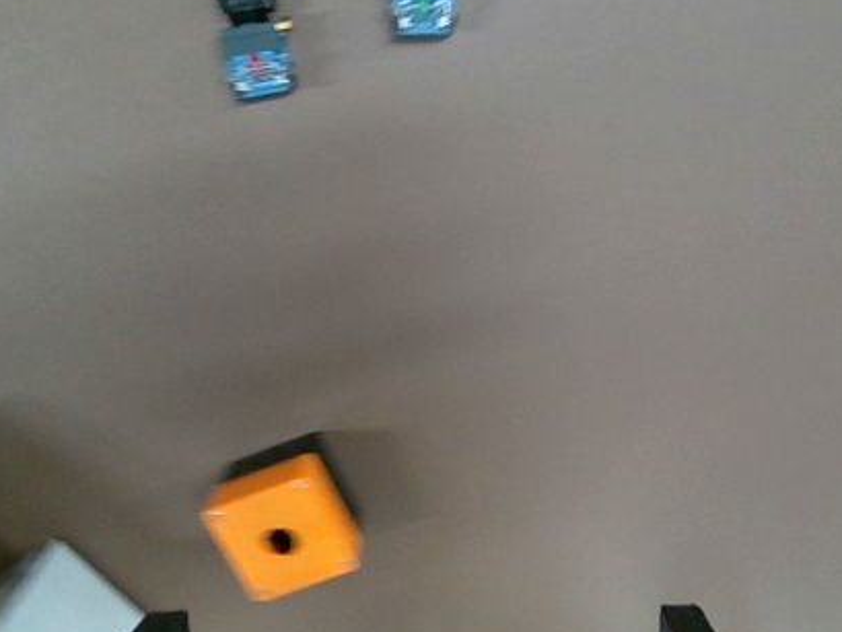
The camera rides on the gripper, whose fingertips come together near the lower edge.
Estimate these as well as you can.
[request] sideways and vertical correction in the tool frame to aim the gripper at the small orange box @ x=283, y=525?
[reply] left 0.112 m, down 0.105 m
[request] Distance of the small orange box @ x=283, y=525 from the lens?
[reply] around 0.515 m
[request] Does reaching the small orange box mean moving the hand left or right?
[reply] left
